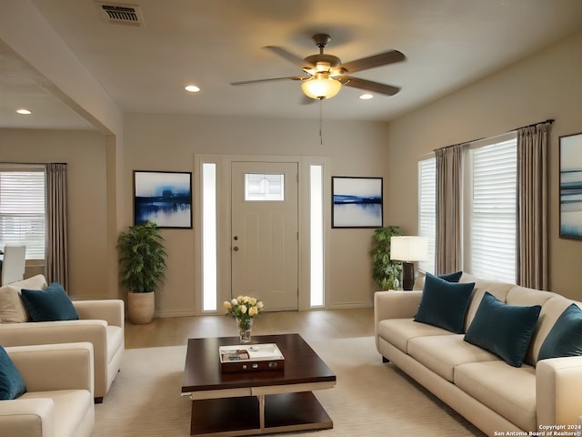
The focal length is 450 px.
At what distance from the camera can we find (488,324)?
3035mm

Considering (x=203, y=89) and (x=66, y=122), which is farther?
(x=66, y=122)

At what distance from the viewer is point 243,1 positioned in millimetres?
2854

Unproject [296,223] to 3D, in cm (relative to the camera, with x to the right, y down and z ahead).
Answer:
(7, 7, 641)

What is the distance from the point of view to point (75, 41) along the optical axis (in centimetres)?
347

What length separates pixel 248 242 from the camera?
6297 millimetres

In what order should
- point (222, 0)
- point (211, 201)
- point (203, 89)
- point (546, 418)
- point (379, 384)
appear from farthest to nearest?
point (211, 201) > point (203, 89) > point (379, 384) > point (222, 0) > point (546, 418)

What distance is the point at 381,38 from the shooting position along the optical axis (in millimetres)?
3475

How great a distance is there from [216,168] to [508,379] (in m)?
4.55

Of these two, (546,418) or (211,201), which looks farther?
(211,201)

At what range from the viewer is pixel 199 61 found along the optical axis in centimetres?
395

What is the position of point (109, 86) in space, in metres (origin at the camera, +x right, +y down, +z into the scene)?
(-1.90, -1.38, 4.68)

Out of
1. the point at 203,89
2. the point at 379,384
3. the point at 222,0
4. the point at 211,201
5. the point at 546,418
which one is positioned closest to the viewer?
the point at 546,418

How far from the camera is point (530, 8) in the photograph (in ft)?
9.67

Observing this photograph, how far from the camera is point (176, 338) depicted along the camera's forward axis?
16.5 feet

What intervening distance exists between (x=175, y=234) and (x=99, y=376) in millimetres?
3053

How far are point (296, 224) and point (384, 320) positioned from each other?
2.60 metres

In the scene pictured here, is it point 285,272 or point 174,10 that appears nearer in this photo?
point 174,10

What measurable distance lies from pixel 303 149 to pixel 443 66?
8.84 feet

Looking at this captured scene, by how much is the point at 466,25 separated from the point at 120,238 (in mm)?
4473

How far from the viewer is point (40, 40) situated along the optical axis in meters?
3.00

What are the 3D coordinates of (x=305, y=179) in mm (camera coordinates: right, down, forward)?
(202, -554, 6426)

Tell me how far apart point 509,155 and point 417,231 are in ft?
6.11
